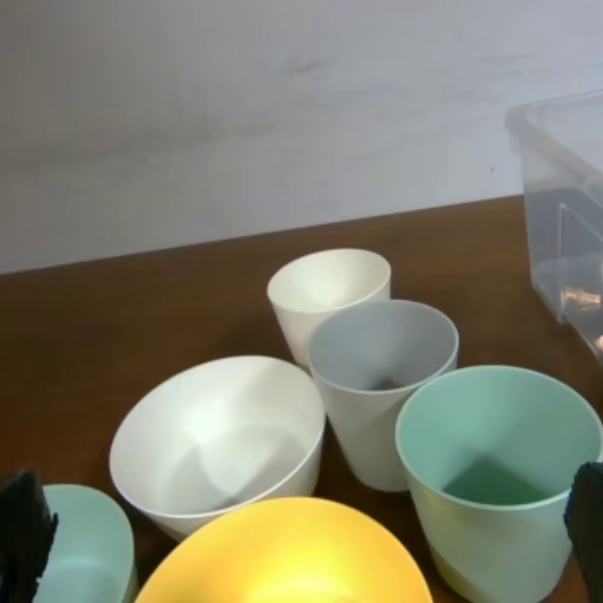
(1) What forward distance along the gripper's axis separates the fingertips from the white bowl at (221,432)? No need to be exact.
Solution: 0.21 metres in the pointing direction.
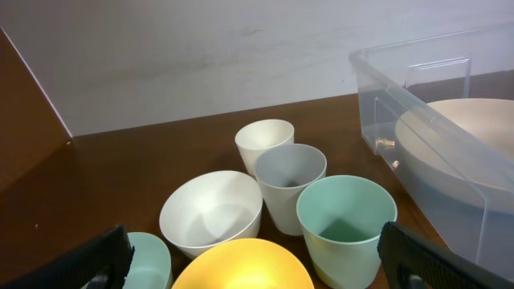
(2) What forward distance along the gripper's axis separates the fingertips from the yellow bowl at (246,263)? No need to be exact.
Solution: 0.10 metres in the pointing direction.
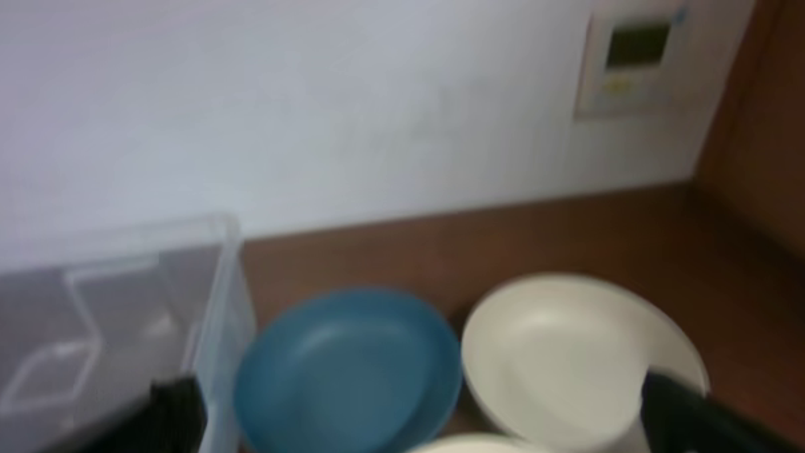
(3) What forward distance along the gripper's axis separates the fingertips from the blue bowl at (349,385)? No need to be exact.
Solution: 0.25 metres in the pointing direction.
